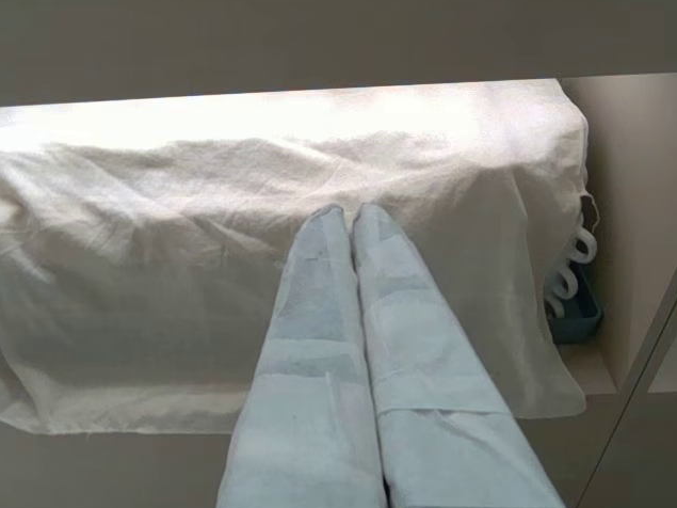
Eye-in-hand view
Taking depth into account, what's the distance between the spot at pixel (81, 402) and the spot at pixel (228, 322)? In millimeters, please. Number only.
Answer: 192
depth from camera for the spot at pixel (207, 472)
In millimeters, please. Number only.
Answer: 851
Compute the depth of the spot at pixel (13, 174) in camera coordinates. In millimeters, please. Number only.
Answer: 751
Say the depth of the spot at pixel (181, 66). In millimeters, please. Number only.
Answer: 482
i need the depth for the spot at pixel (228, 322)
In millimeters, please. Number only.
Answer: 771
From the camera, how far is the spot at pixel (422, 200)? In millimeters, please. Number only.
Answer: 734
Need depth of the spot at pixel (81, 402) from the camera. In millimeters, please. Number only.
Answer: 768
